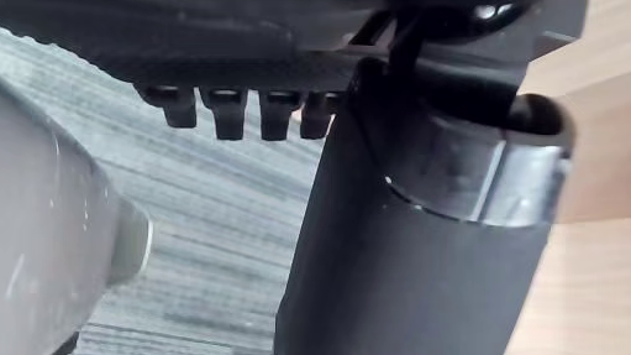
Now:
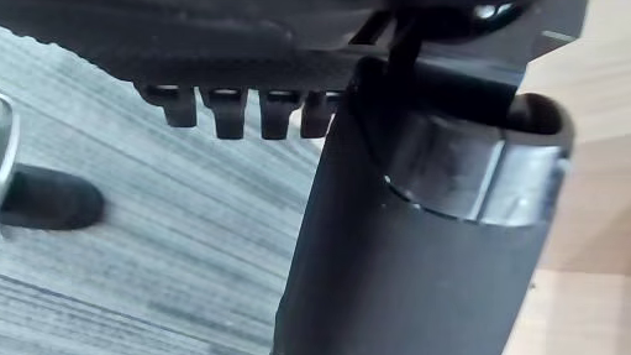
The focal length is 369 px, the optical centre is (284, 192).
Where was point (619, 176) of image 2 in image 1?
[626, 116]
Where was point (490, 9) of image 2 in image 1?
on the gripper
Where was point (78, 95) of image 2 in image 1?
[59, 111]
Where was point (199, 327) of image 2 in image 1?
[218, 332]
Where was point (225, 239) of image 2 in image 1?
[232, 239]
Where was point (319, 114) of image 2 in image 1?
on the gripper
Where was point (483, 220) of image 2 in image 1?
on the gripper
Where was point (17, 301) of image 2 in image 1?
hidden
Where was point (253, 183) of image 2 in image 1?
[252, 178]
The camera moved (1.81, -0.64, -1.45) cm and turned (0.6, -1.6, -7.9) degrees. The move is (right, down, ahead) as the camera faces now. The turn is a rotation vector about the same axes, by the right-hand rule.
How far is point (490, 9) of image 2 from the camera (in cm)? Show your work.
Match in image 1: it moves with the camera, so can't triangulate
Estimated depth ~ 4.9 cm
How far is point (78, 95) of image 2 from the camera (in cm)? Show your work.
Match in image 1: (59, 111)
Lens distortion: small
With the camera's turn undone = (59, 111) rotated by (-0.6, 1.6, 7.9) degrees = (86, 87)
Parallax in x = 86 - 78 = 8 px, too small to triangulate
Estimated depth ~ 46.4 cm
